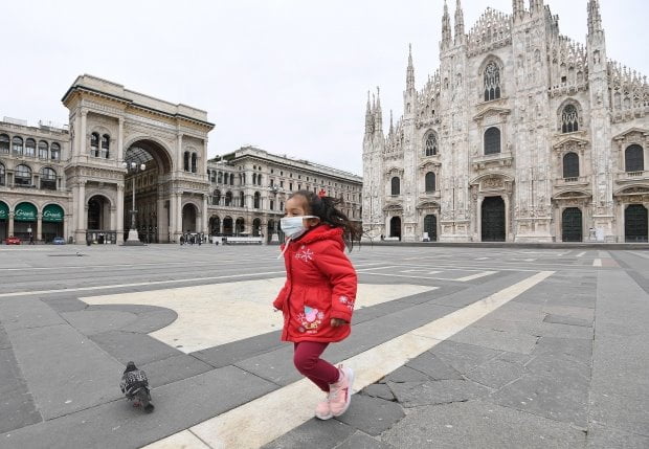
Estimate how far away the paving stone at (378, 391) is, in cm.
226.4
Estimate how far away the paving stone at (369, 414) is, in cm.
197.8
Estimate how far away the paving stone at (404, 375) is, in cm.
247.7
